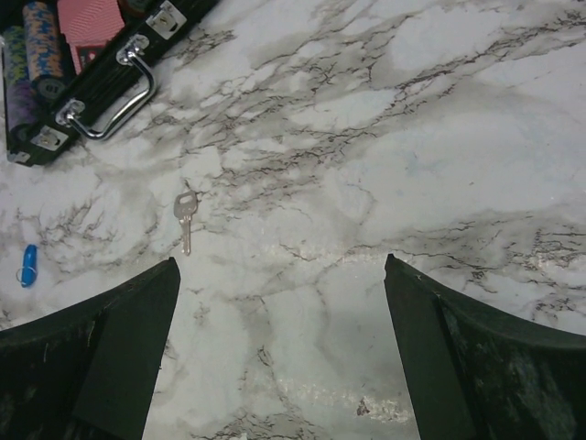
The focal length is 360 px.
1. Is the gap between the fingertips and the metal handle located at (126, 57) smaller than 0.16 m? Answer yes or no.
no
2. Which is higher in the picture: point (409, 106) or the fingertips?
point (409, 106)
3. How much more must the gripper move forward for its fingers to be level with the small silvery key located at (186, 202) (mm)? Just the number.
123
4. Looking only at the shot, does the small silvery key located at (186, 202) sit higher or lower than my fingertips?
higher
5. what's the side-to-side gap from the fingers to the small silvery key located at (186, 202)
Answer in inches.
left by 3.3
